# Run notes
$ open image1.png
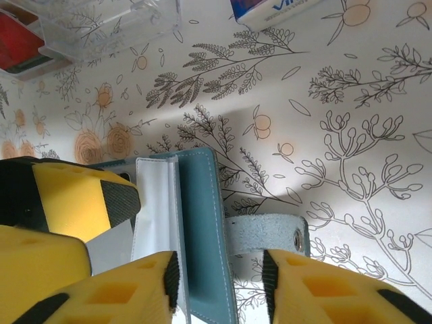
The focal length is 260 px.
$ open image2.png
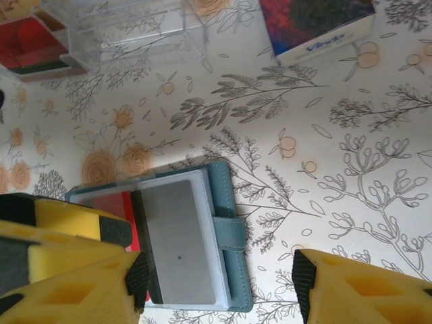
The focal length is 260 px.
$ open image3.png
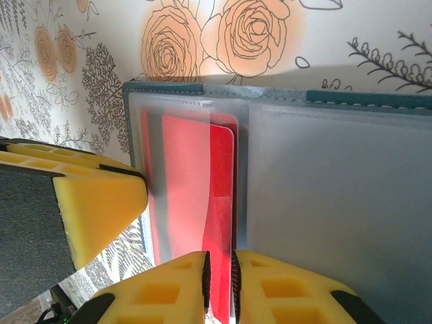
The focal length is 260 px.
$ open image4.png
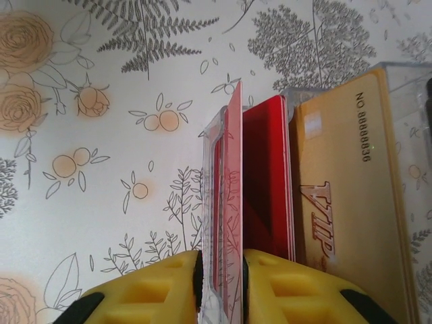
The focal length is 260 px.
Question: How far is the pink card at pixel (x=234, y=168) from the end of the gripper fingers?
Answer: The gap is 38 mm.

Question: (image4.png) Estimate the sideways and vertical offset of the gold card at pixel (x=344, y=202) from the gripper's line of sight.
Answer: Approximately 40 mm to the right and 24 mm up.

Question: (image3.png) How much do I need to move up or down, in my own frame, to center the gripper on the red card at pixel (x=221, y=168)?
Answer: Target offset 33 mm up.

